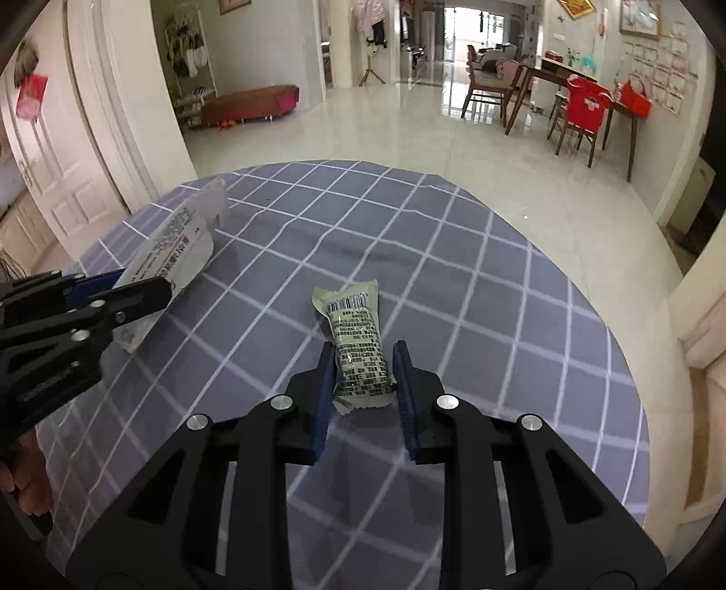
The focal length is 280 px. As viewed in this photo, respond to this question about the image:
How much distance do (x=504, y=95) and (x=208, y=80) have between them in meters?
3.138

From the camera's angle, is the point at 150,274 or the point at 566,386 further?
the point at 150,274

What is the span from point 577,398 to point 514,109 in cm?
254.4

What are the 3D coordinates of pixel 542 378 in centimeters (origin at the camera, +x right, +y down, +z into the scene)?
(7.6, 4.2, 9.7)

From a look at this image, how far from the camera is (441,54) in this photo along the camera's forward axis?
339.0 centimetres

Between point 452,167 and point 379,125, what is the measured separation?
890 millimetres

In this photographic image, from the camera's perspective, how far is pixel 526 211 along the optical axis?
1.252 m

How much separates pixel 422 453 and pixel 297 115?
2964 millimetres

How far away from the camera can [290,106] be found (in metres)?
2.321

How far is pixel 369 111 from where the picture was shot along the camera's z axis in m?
2.328

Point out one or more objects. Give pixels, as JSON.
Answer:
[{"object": "small green snack wrapper", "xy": [356, 336]}, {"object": "carton", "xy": [182, 245]}]

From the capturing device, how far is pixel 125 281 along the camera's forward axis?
107 millimetres

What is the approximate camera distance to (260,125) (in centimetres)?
231.8

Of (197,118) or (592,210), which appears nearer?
(592,210)

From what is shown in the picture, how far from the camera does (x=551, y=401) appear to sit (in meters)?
0.089

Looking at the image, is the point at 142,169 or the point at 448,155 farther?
the point at 448,155

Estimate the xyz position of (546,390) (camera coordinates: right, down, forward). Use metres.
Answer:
(0.077, 0.047, 0.093)

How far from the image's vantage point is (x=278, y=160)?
5.605ft
